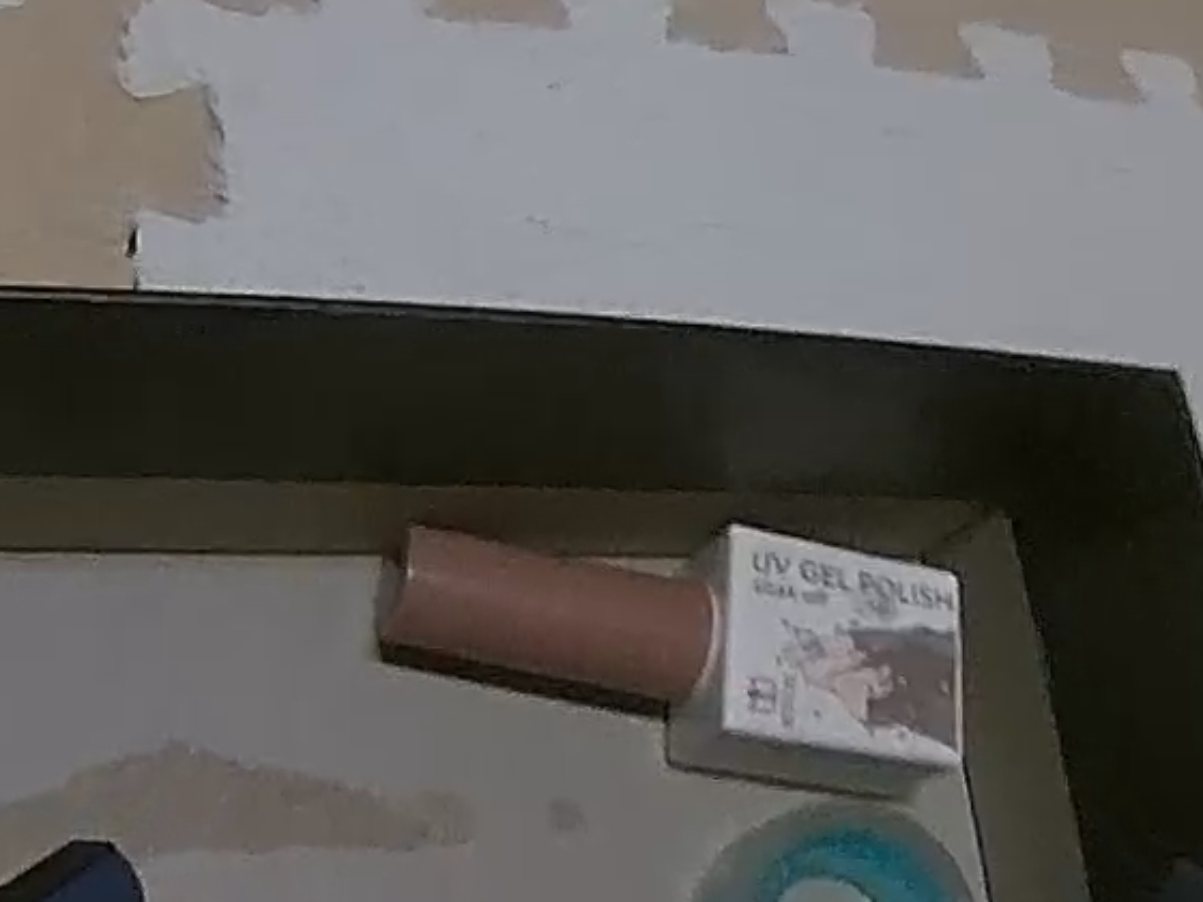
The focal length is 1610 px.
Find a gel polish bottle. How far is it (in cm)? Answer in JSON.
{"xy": [686, 656], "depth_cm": 22.2}
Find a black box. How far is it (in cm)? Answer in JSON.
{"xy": [355, 346], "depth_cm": 17.5}
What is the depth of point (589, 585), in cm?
21.8
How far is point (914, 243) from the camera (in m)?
0.299
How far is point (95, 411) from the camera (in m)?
0.176
